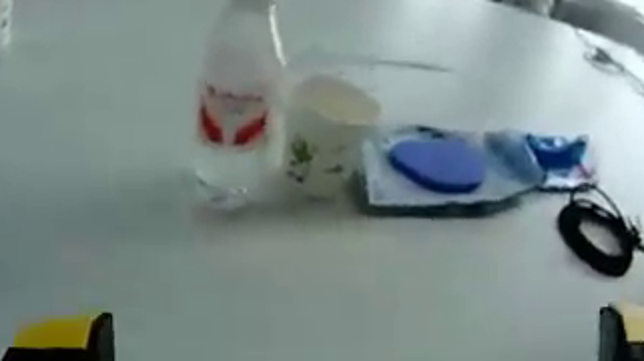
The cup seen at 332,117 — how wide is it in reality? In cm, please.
A gripper closing on the cup seen at 332,117 needs an opening of about 6.1 cm.
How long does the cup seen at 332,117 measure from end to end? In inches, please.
The estimated length of the cup seen at 332,117 is 3.8 in.
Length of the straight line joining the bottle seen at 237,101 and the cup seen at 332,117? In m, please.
The direct distance between the bottle seen at 237,101 and the cup seen at 332,117 works out to 0.089 m.
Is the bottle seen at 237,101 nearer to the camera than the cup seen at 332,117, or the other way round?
Of the two, the cup seen at 332,117 and the bottle seen at 237,101, the one nearest the camera is the bottle.
